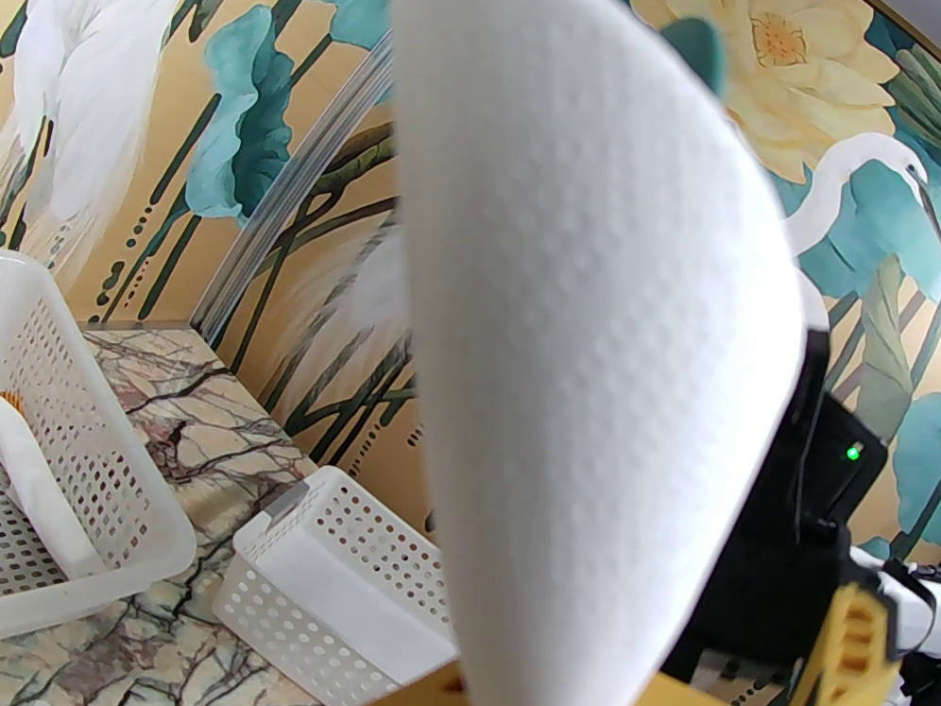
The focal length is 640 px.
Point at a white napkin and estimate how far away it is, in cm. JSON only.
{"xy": [604, 294], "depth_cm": 4.7}
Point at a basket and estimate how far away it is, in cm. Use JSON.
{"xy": [335, 590], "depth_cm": 56.5}
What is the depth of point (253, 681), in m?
0.399
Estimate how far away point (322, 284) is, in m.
0.804
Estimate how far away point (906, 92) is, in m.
0.643
